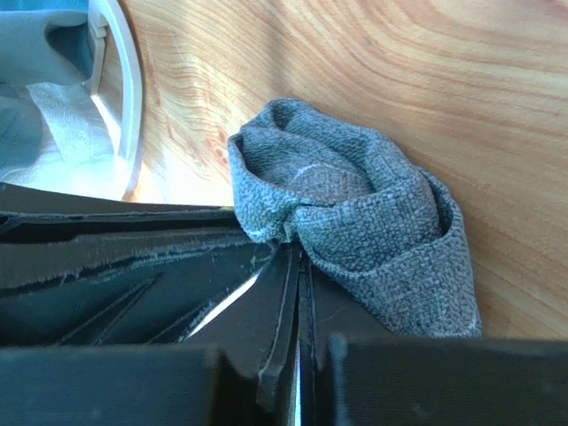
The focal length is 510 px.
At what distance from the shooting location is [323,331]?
8.3 cm

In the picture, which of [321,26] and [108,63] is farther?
[108,63]

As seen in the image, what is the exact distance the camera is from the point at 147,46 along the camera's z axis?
28.4cm

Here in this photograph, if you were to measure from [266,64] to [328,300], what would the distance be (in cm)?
10.0

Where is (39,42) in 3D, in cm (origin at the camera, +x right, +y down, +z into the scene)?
(-15.6, -10.9, 32.6)

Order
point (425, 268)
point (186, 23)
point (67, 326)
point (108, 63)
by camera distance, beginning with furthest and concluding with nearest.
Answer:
point (108, 63) > point (186, 23) > point (67, 326) > point (425, 268)

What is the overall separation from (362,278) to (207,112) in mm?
151

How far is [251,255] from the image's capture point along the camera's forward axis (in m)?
0.15

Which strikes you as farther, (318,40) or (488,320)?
(318,40)

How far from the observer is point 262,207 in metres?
0.12

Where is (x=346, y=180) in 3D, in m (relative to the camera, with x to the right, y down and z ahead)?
(0.015, -0.008, 0.122)

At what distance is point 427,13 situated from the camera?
0.342 ft

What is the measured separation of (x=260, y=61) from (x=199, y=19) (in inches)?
2.03

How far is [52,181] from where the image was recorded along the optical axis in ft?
1.12

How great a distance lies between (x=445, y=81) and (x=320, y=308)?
54 millimetres

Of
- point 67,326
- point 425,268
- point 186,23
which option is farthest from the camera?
point 186,23

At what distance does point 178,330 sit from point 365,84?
90 mm

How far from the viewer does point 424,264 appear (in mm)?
104

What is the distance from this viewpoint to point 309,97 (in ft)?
0.51

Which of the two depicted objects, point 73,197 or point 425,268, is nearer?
point 425,268

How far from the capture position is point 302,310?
0.10 meters

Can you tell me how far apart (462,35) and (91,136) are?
13.61 inches

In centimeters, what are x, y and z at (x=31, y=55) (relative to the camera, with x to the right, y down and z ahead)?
(-16.2, -10.1, 32.7)
